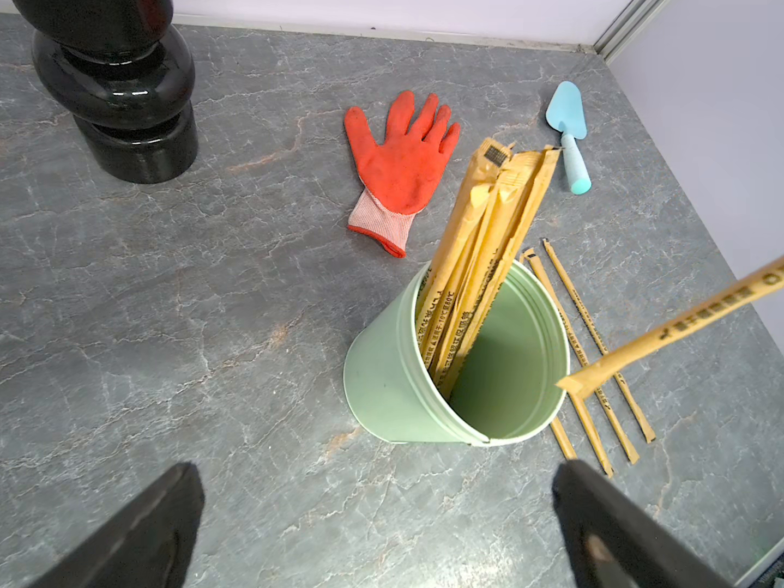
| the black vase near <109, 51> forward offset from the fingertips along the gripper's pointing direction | 20.7 centimeters |
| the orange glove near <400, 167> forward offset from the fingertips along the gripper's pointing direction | 37.2 centimeters |
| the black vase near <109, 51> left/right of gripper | left |
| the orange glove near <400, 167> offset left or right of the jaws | 3.5 centimeters to the right |
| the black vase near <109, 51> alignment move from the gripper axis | 16.7 centimeters to the left, then 10.1 centimeters up |
